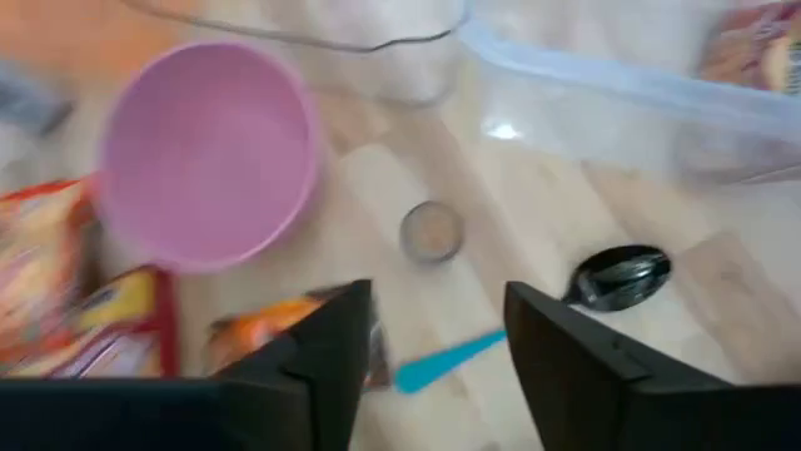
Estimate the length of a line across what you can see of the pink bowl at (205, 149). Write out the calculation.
Physical size ≈ 14.9 cm
Opposite edges: (173, 269), (247, 47)
Size in pixels = √((247 − 173)² + (269 − 47)²) = 234 px
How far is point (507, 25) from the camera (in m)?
0.323
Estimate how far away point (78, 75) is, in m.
0.352
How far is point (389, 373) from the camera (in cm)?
29.4
